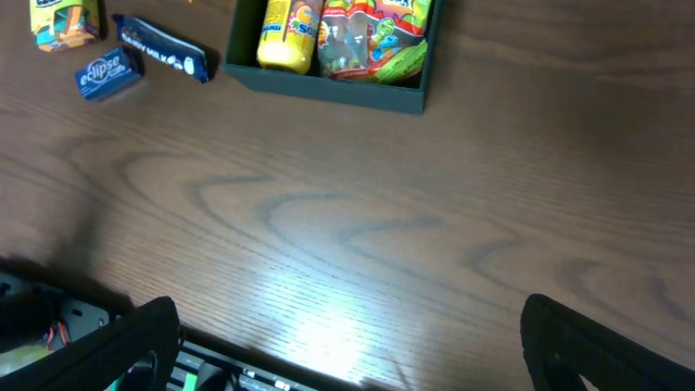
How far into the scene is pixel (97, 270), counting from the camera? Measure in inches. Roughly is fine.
18 inches.
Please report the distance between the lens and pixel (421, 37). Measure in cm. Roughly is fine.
36 centimeters.
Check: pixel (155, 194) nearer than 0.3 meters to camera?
No.
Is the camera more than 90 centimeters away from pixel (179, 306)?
No.
